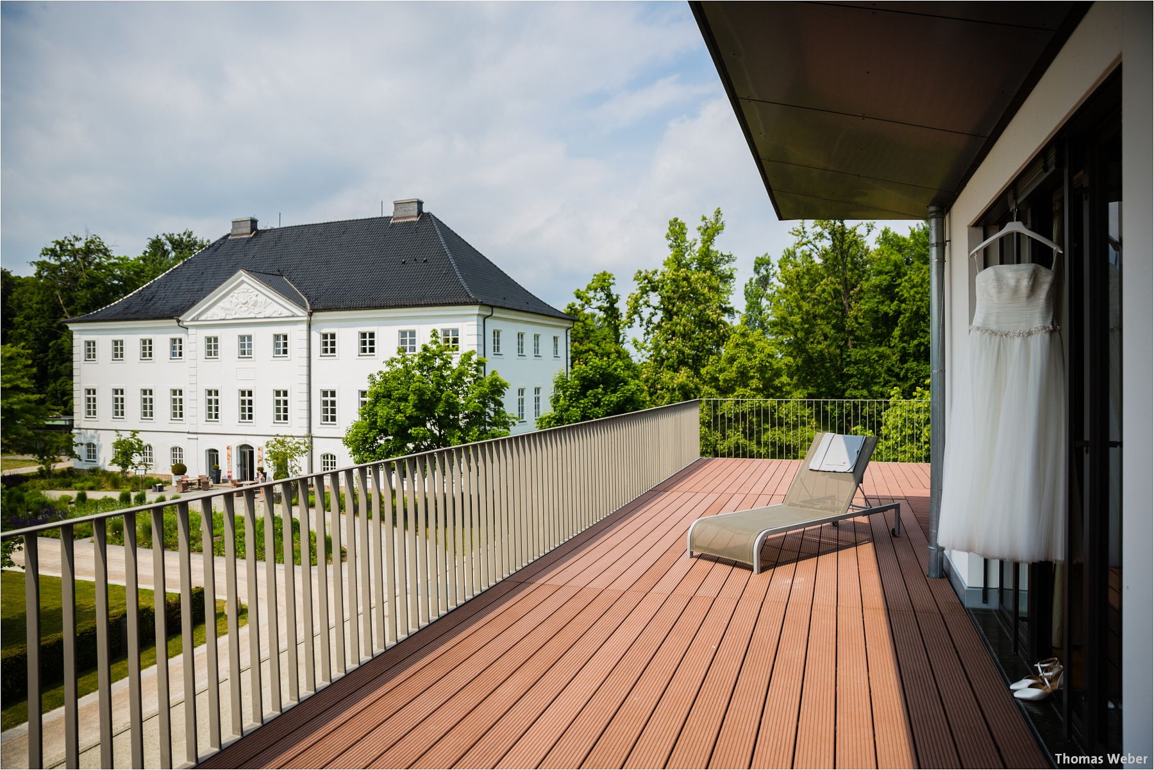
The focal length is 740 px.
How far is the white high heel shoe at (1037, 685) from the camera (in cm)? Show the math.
Edge pixels: (1012, 695), (1062, 677)
Physical size across the view ≈ 20.4 cm
Size in the image = √((1062 - 1012)² + (695 - 677)²) = 53 px
Depth = focal length · physical size / size in the image = 740 · 20.4 / 53 = 284.8 cm
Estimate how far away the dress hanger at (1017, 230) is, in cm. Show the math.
Edge pixels: (969, 253), (1062, 250)
Physical size across the view ≈ 38.7 cm
Size in the image = √((1062 - 969)² + (253 - 250)²) = 93 px
Depth = focal length · physical size / size in the image = 740 · 38.7 / 93 = 307.9 cm
